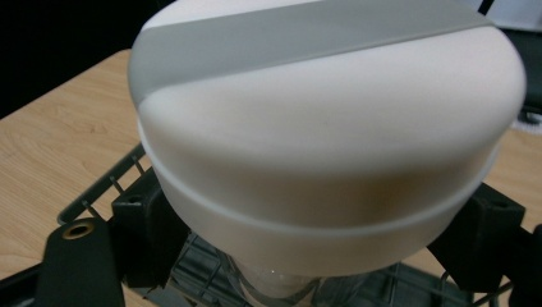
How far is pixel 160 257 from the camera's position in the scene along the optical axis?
0.07 metres

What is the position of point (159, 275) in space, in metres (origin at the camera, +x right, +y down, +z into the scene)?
(-0.029, 0.032, 0.072)

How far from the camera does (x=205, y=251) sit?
0.767 feet

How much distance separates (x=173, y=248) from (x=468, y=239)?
7.8cm

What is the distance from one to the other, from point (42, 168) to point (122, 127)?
0.10 meters

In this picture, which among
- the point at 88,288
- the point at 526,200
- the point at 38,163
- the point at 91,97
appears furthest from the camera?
the point at 91,97

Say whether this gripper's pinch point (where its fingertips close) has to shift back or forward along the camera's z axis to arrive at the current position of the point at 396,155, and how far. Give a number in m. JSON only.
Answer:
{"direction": "back", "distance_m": 0.071}

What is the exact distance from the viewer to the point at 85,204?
0.523 feet

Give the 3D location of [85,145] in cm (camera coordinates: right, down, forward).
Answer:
(-23.1, -1.0, 34.4)

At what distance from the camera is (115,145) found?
342mm

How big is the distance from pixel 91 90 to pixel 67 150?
5.49 inches

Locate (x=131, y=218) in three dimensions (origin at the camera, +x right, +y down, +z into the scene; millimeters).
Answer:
(-34, 16, 67)

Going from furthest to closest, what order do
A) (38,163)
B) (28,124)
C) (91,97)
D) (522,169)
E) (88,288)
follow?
(91,97)
(28,124)
(38,163)
(522,169)
(88,288)

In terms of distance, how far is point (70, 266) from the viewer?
0.173 feet

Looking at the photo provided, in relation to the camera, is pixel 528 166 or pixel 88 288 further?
pixel 528 166

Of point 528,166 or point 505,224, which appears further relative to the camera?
point 528,166

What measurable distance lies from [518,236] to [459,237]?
12 mm

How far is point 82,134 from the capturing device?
357mm

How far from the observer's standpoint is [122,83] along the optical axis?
1.452ft

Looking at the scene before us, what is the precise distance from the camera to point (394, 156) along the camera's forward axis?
4.1cm

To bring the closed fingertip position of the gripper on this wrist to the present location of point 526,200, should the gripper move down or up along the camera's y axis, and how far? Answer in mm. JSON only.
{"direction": "down", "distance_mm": 39}

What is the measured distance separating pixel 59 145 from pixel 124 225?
0.36m

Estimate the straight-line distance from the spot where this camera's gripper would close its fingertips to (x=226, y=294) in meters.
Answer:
0.15

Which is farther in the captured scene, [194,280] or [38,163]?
[38,163]

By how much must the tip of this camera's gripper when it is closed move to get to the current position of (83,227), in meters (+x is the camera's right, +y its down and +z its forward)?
(-0.052, 0.011, -0.049)

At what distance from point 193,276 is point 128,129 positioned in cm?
22.8

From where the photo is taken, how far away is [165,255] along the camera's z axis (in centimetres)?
7.5
